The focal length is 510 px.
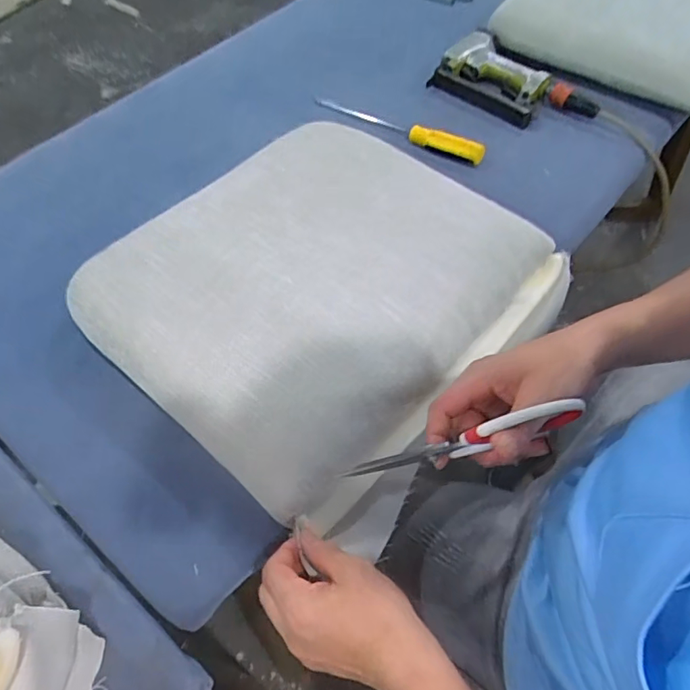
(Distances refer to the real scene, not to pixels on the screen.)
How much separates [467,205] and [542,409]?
1.024 ft

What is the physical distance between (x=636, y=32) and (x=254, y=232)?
0.759 meters

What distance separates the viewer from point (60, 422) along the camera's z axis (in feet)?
1.710

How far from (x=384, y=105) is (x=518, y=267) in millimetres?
697

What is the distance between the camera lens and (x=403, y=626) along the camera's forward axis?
34.3 cm

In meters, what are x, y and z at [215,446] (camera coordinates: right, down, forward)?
(-0.115, 0.090, 0.442)

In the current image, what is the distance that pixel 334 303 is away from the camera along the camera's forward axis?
20.92 inches

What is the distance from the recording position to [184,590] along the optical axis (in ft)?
1.401

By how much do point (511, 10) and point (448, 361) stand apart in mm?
671

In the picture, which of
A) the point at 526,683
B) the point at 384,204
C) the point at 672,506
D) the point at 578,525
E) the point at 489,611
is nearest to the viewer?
the point at 672,506

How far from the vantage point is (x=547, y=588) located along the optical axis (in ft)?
1.356

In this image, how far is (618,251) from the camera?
1.620 m

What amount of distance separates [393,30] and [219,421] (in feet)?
2.983

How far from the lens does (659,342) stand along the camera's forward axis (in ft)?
1.396

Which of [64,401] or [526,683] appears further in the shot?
[64,401]

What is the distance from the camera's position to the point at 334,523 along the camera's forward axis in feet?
1.492

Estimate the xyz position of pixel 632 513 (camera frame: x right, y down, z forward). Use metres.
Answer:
(0.163, 0.097, 0.298)

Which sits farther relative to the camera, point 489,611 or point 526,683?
point 489,611

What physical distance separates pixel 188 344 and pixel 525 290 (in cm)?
37.5

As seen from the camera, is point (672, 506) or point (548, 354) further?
point (548, 354)

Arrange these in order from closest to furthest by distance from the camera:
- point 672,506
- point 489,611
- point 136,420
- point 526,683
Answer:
point 672,506 < point 526,683 < point 489,611 < point 136,420

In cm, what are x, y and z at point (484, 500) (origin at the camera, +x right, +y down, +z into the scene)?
(14.8, 16.8, 55.0)

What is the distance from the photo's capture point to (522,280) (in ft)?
1.933
